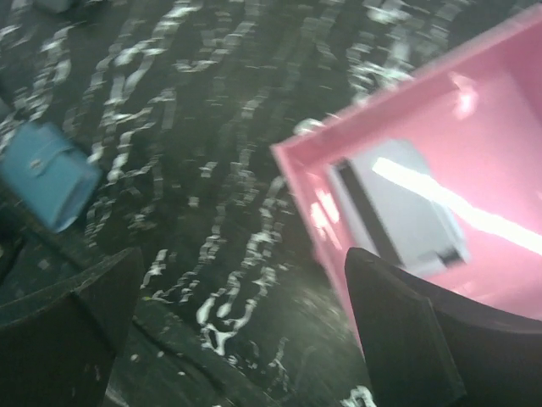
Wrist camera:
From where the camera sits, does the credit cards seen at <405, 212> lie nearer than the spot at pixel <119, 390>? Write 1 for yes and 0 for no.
1
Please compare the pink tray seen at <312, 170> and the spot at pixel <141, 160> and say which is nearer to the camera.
The closer one is the pink tray seen at <312, 170>.
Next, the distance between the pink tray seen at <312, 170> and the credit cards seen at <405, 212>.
It comes to 79 millimeters.
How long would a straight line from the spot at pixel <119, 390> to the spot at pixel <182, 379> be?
Somewhere around 71 millimeters.
